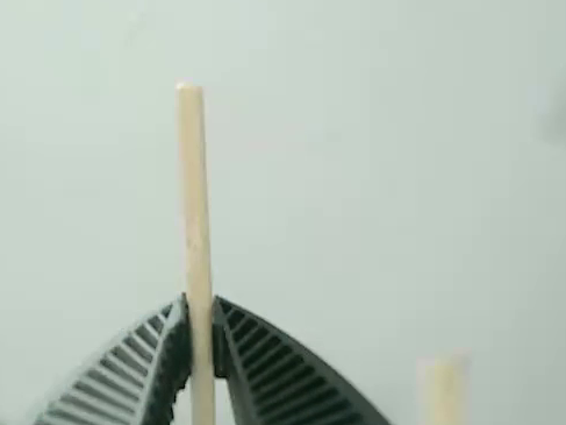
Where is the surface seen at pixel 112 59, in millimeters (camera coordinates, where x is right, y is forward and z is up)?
(-147, 446, 131)

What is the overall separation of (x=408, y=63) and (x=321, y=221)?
0.484 feet

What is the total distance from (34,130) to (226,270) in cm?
21.3

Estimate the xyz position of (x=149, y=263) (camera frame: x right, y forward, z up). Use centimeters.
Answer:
(-12.3, 47.4, -4.7)

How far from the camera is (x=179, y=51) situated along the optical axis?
1.454 ft

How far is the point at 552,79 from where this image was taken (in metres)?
0.430

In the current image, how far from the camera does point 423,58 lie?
0.432 metres

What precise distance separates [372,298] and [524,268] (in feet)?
0.423

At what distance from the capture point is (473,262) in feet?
1.517

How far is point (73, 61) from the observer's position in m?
0.448

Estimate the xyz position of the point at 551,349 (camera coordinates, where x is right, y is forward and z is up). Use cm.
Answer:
(23.3, 47.3, -11.9)

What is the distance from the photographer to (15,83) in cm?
45.4

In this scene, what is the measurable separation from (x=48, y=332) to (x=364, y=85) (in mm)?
368

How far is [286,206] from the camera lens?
46.3 centimetres

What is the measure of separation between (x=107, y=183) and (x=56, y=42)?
0.419ft

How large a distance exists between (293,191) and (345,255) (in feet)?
0.241

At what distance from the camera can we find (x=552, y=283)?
0.463 meters

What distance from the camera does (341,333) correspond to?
484 millimetres
